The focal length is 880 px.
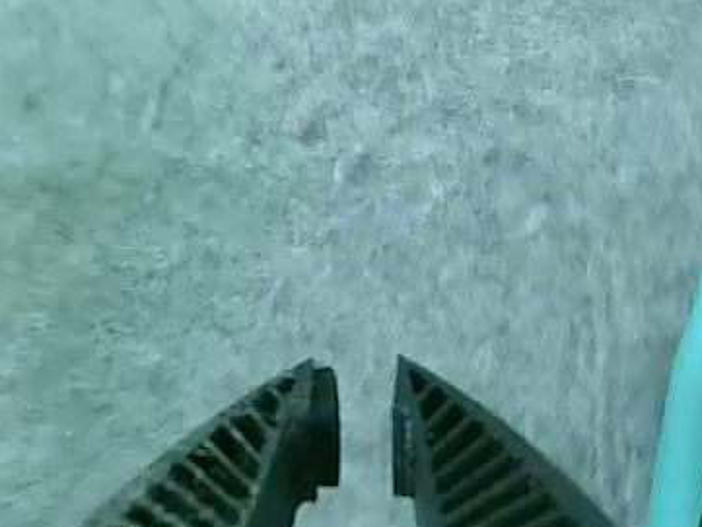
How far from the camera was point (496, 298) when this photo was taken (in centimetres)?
28.5

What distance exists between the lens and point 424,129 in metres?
0.31

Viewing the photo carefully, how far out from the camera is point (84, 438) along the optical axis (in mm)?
279

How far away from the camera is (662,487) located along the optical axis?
0.23 m

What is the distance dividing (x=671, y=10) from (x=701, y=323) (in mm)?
129

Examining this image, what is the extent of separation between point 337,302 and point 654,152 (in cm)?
11.9

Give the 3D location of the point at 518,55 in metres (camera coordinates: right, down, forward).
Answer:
(0.060, -0.075, 0.321)

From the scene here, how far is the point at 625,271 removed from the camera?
0.29m

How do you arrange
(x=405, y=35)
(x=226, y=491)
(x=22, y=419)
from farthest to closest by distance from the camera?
(x=405, y=35)
(x=22, y=419)
(x=226, y=491)

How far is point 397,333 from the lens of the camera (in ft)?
0.93

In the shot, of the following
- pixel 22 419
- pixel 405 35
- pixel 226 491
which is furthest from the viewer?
pixel 405 35

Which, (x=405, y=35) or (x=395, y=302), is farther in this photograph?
(x=405, y=35)

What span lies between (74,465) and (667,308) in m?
0.19

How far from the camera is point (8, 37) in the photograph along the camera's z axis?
344mm

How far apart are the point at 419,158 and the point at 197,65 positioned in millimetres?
92

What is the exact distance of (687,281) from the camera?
28.3 cm

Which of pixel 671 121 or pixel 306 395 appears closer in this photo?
pixel 306 395

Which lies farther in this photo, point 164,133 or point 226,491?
point 164,133

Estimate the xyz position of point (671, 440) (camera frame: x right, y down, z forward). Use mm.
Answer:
(85, 47, 234)

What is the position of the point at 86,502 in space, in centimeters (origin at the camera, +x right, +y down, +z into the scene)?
(-8.1, 7.4, 27.1)

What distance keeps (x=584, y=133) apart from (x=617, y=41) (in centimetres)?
4.0

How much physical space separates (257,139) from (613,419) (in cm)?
15.4

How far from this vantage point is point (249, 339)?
0.29 m
